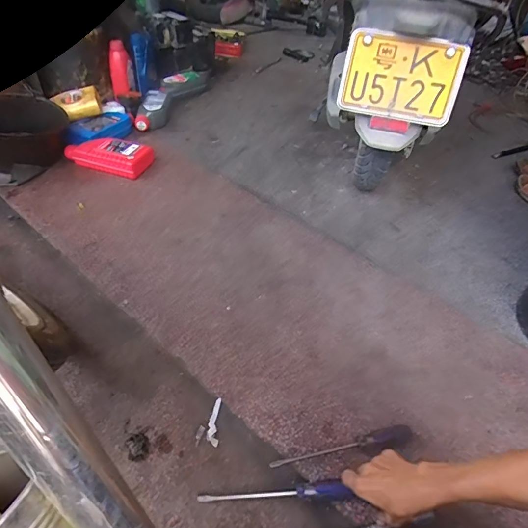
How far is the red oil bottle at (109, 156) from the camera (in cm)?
113.6
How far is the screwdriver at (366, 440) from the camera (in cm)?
62.3
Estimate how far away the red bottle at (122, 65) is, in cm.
127.5
